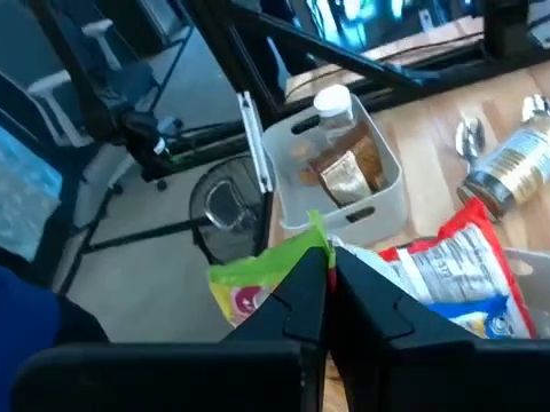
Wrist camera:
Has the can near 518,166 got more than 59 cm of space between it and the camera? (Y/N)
N
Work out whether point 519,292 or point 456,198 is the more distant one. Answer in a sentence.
Point 456,198 is further.
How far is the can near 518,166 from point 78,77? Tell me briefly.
Somewhere around 62 cm.
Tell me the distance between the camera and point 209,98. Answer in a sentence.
I'd estimate 273 cm.
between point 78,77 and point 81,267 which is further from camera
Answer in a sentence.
Point 81,267 sits farther back.
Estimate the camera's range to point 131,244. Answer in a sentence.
It's about 206 cm away.
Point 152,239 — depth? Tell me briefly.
Roughly 200 cm from the viewpoint.
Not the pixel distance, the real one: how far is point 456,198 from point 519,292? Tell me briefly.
About 18 cm.
